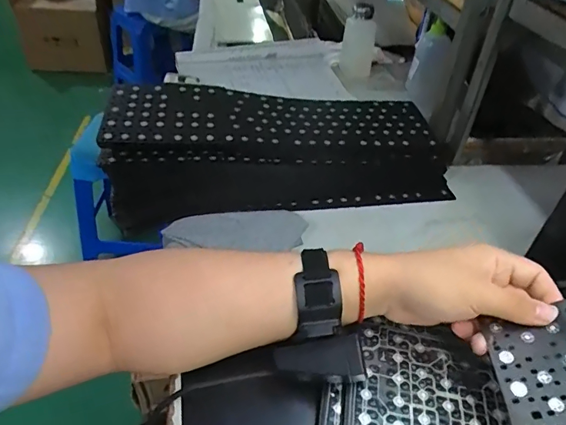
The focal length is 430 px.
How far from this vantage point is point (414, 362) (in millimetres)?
363

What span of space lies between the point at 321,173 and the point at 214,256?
240mm

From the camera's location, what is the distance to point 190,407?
33.6 cm

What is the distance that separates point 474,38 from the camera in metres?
0.564

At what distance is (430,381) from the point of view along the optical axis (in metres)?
0.350

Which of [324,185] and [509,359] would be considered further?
[324,185]

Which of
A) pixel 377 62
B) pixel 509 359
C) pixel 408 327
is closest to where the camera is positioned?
pixel 509 359

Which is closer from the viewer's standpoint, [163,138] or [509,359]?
[509,359]

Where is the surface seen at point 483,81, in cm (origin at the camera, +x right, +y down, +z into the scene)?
(26.9, -17.5, 57.5)

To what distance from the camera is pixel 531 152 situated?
0.700 meters

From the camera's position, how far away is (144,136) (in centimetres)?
52.8

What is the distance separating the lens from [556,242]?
42.5 centimetres

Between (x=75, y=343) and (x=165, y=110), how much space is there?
0.339m

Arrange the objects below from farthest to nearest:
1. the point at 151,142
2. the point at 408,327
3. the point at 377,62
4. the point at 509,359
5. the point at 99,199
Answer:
the point at 99,199, the point at 377,62, the point at 151,142, the point at 408,327, the point at 509,359

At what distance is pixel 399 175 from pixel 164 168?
309 millimetres

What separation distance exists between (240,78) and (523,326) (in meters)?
0.710

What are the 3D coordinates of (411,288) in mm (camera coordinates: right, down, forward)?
(99, 59, 333)

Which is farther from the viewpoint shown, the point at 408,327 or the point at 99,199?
the point at 99,199

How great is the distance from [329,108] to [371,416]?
17.45 inches

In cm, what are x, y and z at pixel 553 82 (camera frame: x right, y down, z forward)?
(49.8, -23.9, 79.0)

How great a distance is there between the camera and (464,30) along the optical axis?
56.6 centimetres

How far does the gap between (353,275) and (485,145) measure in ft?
1.512

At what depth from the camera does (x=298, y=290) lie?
34.4 centimetres
